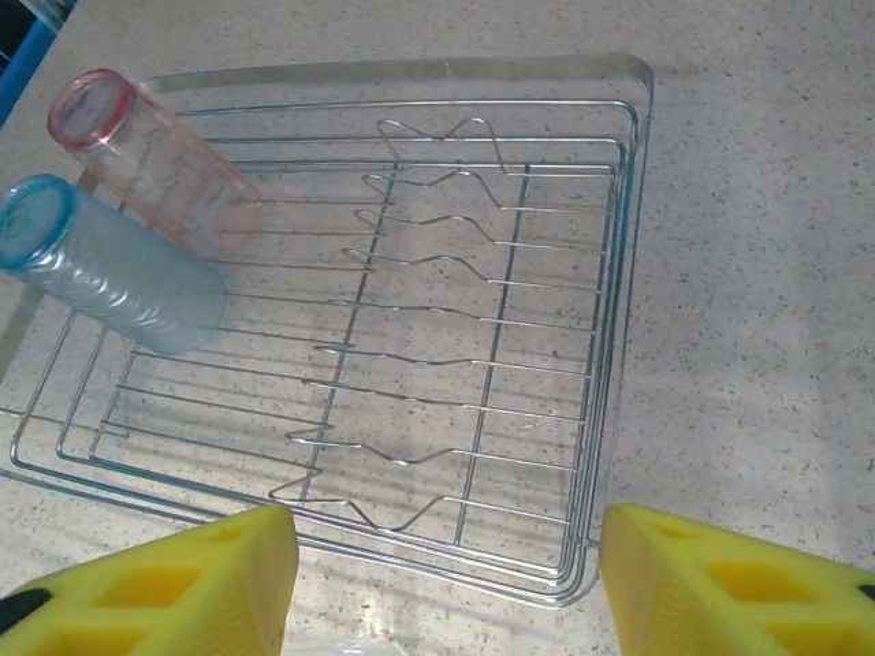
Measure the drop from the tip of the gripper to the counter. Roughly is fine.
0.27 metres
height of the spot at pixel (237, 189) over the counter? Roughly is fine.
0.04 metres
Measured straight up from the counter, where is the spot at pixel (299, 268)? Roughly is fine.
0.00 metres
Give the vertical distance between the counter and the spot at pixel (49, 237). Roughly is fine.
0.16 metres
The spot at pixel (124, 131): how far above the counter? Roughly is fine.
0.15 metres
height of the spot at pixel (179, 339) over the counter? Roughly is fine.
0.04 metres
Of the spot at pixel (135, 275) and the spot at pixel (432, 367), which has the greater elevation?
The spot at pixel (135, 275)
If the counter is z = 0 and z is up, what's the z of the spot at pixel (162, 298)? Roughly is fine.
0.08 metres
